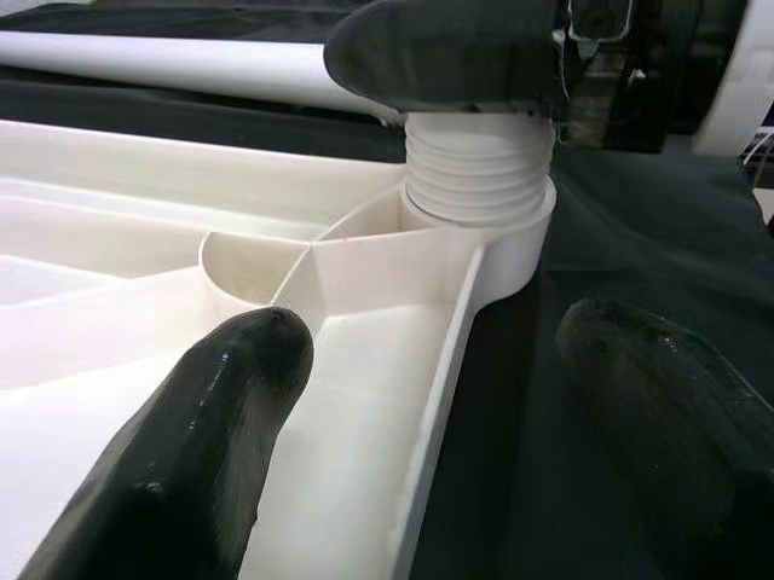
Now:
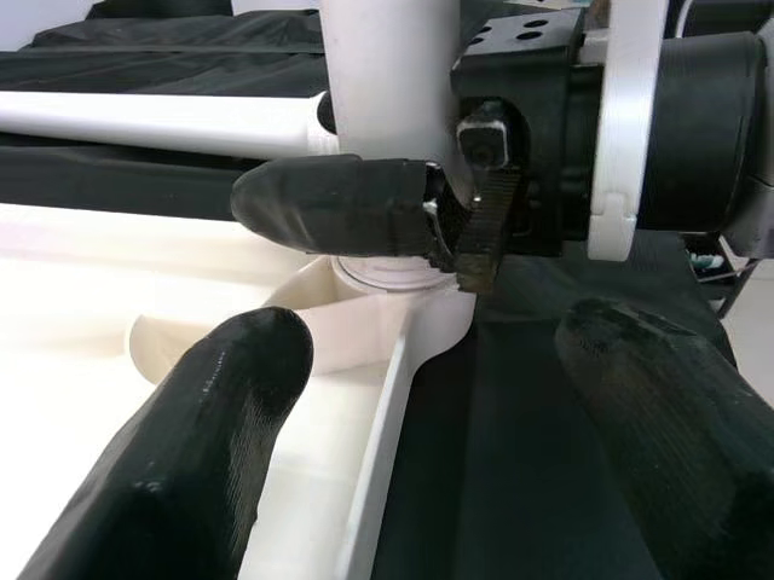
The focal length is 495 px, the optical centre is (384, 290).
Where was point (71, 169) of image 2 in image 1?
[140, 111]
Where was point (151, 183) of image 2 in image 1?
[216, 126]
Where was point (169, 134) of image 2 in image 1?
[235, 80]
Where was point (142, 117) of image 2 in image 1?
[209, 63]
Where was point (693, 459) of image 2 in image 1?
on the gripper
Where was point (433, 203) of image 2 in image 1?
moved
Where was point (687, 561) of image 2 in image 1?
on the gripper
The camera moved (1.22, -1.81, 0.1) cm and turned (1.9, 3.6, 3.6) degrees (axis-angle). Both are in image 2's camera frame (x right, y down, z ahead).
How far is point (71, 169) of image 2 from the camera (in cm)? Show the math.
In image 1: (140, 111)
Lens distortion: small
Without the rotation = (140, 111) rotated by (-1.9, -3.6, -3.6) degrees = (92, 140)
Shift in y = 140 - 169 = -29 px
Pixels from centre = 140 - 290 = -150 px
Depth = (focal length · move down - pixels from centre · move ahead) / shift = (495 · (-1.81) - (-150) · 0.1) / (-29) = (-895.95 - (-15)) / (-29) = -880.95 / (-29) = 30.4 cm
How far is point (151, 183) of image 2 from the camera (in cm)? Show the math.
In image 1: (216, 126)
Lens distortion: small
Without the rotation = (216, 126) rotated by (-1.9, -3.6, -3.6) degrees = (173, 152)
Shift in y = 152 - 183 = -31 px
Pixels from centre = 152 - 290 = -138 px
Depth = (focal length · move down - pixels from centre · move ahead) / shift = (495 · (-1.81) - (-138) · 0.1) / (-31) = (-895.95 - (-13.8)) / (-31) = -882.15 / (-31) = 28.5 cm
